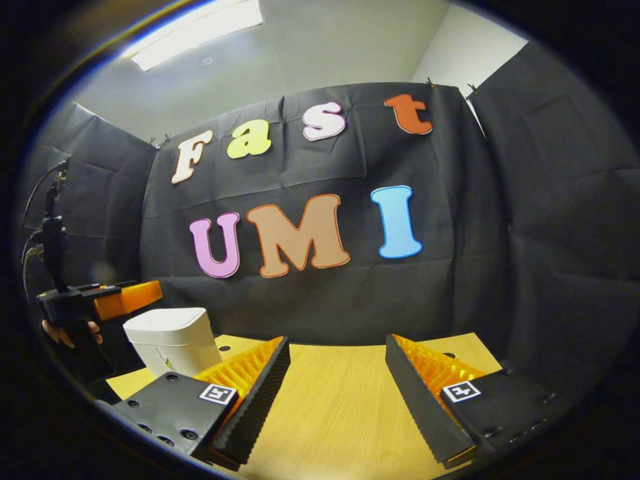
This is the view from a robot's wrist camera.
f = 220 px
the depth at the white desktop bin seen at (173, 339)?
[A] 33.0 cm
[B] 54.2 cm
[A]
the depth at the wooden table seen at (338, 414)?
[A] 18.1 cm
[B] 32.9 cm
[B]
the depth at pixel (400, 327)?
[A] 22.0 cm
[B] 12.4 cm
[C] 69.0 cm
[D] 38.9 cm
[C]
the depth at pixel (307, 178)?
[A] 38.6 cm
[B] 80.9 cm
[B]
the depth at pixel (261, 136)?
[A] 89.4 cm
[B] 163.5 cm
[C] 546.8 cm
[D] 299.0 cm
[A]
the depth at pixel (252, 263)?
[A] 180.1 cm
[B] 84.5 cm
[B]
